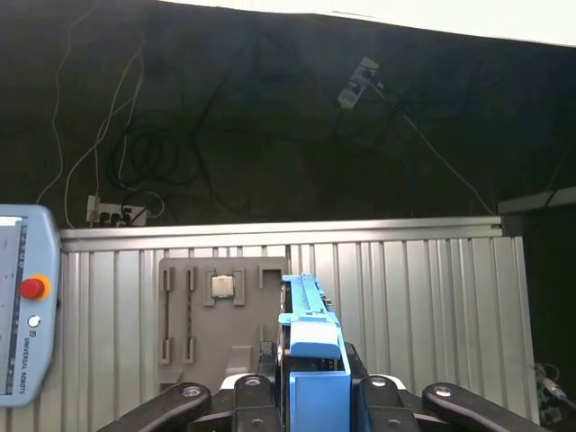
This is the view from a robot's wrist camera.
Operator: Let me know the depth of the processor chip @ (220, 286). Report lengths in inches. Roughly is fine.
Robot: 22 inches
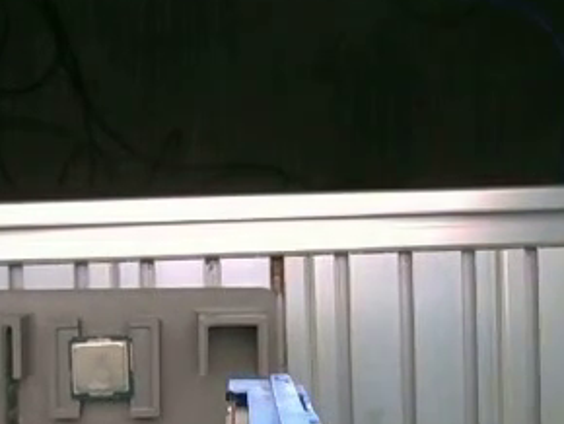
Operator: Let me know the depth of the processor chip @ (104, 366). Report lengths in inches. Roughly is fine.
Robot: 17 inches
